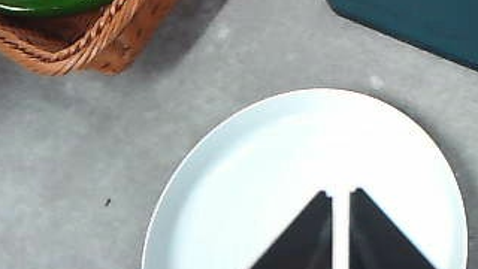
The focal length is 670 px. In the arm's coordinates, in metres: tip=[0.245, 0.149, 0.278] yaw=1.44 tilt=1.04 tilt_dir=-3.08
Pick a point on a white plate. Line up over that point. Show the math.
White plate: pixel (253, 203)
Spot straight below the gripper: below the picture
Offset right in the picture ≈ -0.127 m
Offset up in the picture ≈ 0.115 m
Picture right, in the arm's axes = (cos(yaw), sin(yaw)) = (cos(1.44), sin(1.44)) = (0.130, 0.991)
Picture up, in the arm's axes = (-sin(yaw), cos(yaw)) = (-0.991, 0.130)
Move = offset right · picture right + offset up · picture up = -0.127 · (0.130, 0.991) + 0.115 · (-0.991, 0.130) = (-0.130, -0.111) m
Target = tip + move = (0.245, 0.149) + (-0.130, -0.111) = (0.115, 0.038) m
Length of the move = √((-0.130)² + (-0.111)²) = 0.171 m
Lined up already (within 0.02 m)? 0.171 ≥ 0.02, so no
